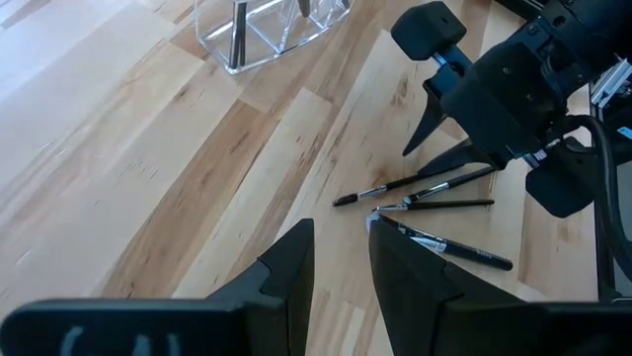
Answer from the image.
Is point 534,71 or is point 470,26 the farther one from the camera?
point 470,26

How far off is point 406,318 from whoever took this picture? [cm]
7.5 cm

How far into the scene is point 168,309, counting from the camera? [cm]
3.4 cm

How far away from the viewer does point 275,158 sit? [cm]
27.6 cm

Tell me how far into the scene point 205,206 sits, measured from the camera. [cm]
24.2 cm

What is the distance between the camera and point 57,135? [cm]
23.1 cm

